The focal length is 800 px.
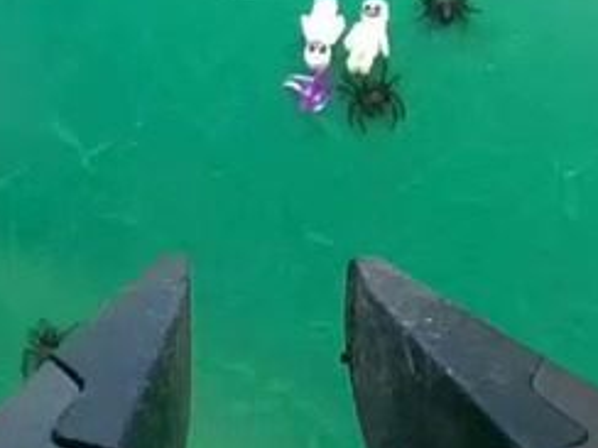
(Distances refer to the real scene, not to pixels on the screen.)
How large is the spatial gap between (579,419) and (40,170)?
1.153 ft

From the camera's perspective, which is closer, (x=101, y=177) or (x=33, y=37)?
(x=101, y=177)

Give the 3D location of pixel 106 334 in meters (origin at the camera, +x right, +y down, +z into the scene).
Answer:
(-0.020, 0.011, 0.080)

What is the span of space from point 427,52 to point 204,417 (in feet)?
0.609

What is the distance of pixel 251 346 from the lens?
33.5 centimetres

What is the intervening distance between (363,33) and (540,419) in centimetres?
31.6

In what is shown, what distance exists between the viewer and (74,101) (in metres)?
0.392

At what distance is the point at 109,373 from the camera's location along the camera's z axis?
72 mm

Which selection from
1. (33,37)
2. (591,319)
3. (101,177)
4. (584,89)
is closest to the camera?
(591,319)

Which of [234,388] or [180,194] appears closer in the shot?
[234,388]

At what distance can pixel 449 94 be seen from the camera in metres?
0.353

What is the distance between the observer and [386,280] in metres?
0.099

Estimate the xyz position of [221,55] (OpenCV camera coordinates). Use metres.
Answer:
(-0.038, -0.082, 0.383)

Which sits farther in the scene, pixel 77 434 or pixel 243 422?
pixel 243 422

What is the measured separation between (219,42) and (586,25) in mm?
165

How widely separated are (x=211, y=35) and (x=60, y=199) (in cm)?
11.0

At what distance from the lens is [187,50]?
15.27 inches

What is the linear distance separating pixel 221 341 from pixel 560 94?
0.574 feet

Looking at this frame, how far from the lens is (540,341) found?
0.315 meters

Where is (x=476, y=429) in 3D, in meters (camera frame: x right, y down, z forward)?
(0.015, 0.017, 0.070)

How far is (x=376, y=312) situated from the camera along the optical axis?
0.305 feet

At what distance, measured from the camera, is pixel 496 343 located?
0.082 m

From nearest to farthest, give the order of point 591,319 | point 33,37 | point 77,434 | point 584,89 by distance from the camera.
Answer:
1. point 77,434
2. point 591,319
3. point 584,89
4. point 33,37
